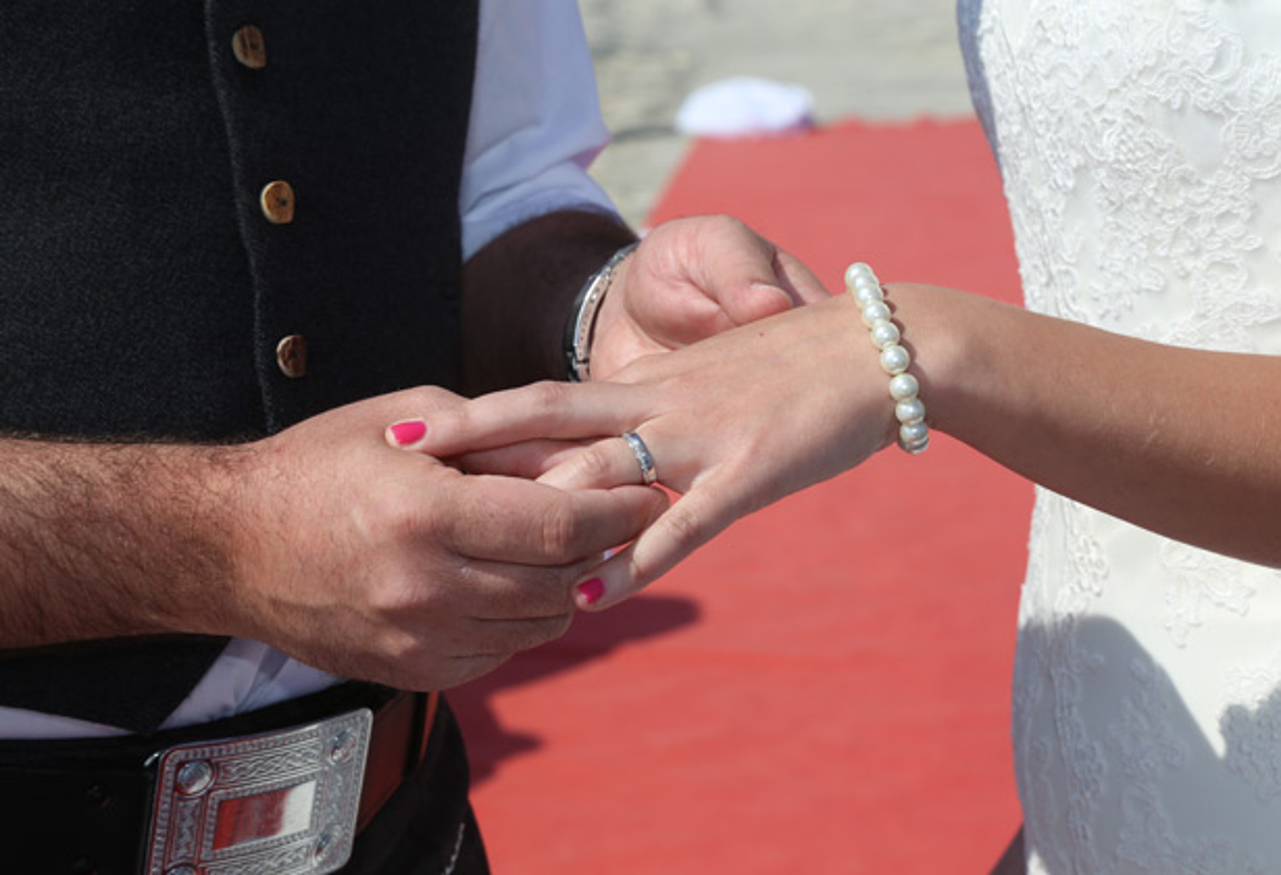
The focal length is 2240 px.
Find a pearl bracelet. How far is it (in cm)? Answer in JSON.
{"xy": [890, 357], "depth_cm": 66.3}
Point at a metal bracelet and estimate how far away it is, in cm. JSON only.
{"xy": [588, 317], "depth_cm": 80.4}
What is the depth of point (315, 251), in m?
0.748
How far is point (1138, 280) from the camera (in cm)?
78.8
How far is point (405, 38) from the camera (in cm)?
77.3
